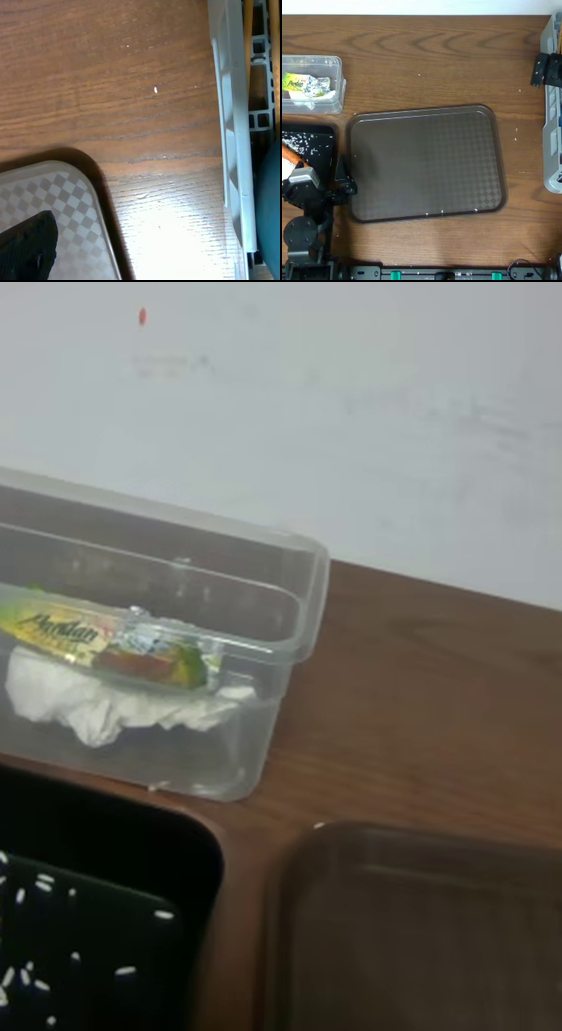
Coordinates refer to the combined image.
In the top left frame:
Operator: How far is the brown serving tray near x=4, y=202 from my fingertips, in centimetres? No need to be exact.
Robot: 28 centimetres.
